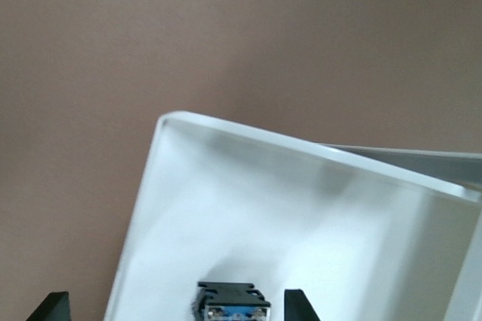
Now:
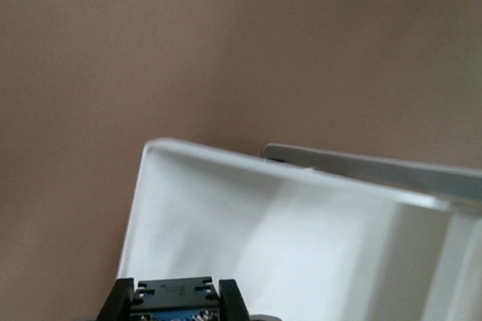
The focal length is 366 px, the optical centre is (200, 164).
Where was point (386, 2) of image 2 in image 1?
[419, 5]
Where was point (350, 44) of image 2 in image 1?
[379, 47]
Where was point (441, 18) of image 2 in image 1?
[477, 24]
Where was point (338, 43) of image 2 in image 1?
[366, 45]
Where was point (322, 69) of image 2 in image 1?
[348, 70]
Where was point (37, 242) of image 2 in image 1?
[50, 225]
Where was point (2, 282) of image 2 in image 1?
[14, 263]
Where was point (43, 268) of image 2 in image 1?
[55, 252]
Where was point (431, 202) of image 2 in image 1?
[458, 191]
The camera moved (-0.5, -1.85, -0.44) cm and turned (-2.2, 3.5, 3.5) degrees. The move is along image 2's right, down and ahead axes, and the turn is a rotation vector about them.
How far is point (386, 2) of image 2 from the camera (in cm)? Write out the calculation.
Same point in image 1: (419, 5)
Lens distortion: small
Corrected for the turn = (419, 5) rotated by (2.2, -3.5, -3.5) degrees = (383, -19)
Shift in y = -19 - 2 = -21 px
Pixels from centre = -19 - 164 = -183 px
Depth = (focal length · move down - pixels from centre · move ahead) / shift = (366 · (-1.85) - (-183) · (-0.44)) / (-21) = (-677.1 - 80.52) / (-21) = -757.62 / (-21) = 36.1 cm
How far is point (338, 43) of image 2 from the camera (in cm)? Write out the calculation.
Same point in image 1: (366, 45)
Lens distortion: small
Corrected for the turn = (366, 45) rotated by (2.2, -3.5, -3.5) degrees = (334, 23)
Shift in y = 23 - 43 = -20 px
Pixels from centre = 23 - 164 = -141 px
Depth = (focal length · move down - pixels from centre · move ahead) / shift = (366 · (-1.85) - (-141) · (-0.44)) / (-20) = (-677.1 - 62.04) / (-20) = -739.14 / (-20) = 37.0 cm
